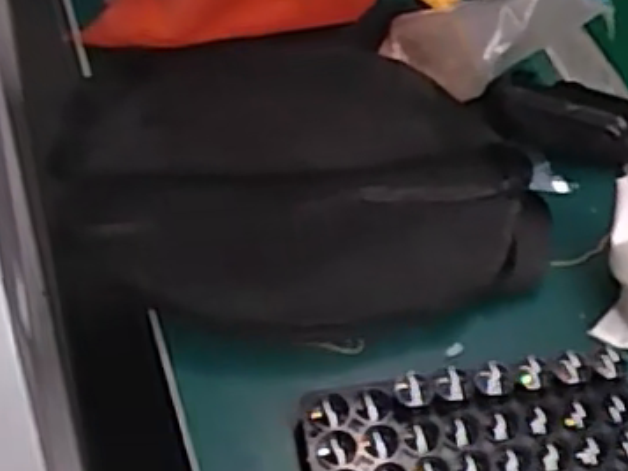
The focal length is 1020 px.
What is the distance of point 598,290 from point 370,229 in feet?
0.513

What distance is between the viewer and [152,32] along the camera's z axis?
695mm

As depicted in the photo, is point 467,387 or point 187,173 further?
point 187,173

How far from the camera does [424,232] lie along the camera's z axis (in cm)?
64.9

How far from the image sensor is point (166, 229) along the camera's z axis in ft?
2.165

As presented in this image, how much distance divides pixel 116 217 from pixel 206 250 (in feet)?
0.195

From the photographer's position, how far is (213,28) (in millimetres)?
673

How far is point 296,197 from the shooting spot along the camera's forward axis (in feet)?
2.147

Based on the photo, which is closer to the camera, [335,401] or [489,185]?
[335,401]

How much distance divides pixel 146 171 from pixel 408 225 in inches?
6.72

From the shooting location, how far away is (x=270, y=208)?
657 mm

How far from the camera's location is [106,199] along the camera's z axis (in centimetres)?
65.1

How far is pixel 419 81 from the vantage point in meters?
0.701

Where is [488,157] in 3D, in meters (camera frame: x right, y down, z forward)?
(0.113, -0.051, 0.658)

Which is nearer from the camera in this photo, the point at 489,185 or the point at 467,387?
the point at 467,387

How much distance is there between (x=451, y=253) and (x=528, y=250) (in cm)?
5.1

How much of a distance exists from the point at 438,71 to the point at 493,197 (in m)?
0.130

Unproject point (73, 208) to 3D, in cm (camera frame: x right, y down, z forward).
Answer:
(-15.3, -1.7, 66.7)

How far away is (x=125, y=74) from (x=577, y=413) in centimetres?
39.7

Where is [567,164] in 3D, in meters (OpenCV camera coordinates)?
(0.182, -0.051, 0.725)

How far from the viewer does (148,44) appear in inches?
28.18
